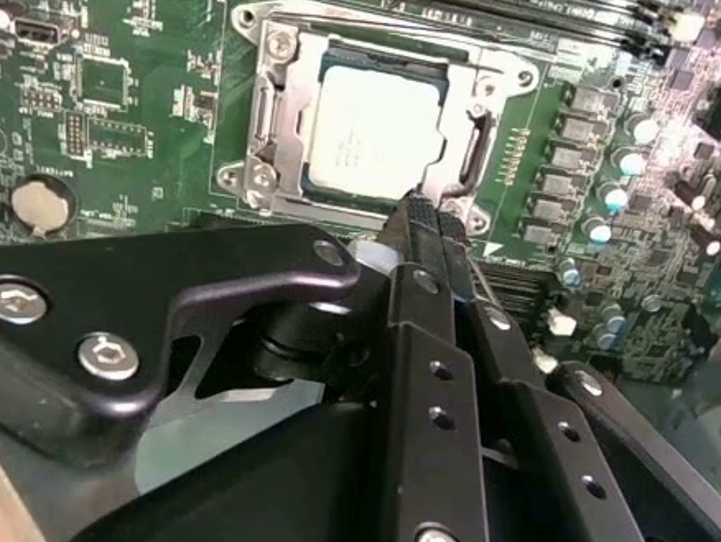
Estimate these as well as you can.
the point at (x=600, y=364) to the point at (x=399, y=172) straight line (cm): 13.1
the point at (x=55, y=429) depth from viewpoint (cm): 6.8
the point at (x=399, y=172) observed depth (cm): 23.0
